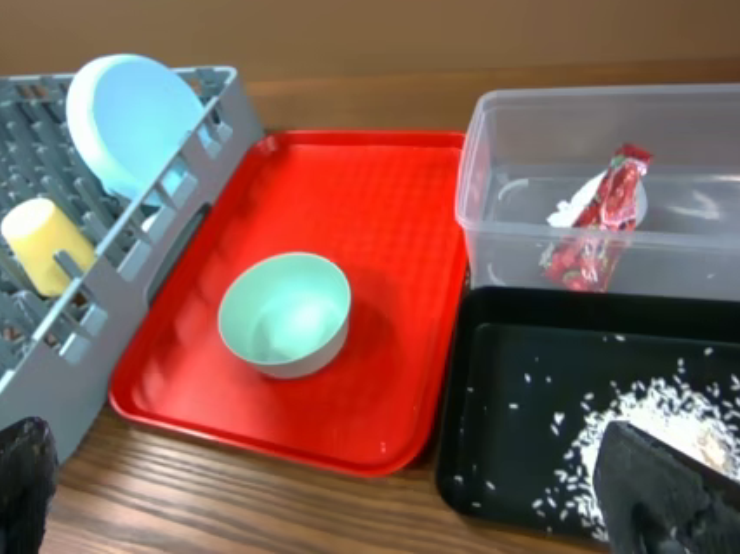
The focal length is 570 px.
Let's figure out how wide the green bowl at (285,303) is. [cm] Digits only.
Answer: 11.4
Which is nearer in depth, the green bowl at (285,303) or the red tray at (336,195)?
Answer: green bowl
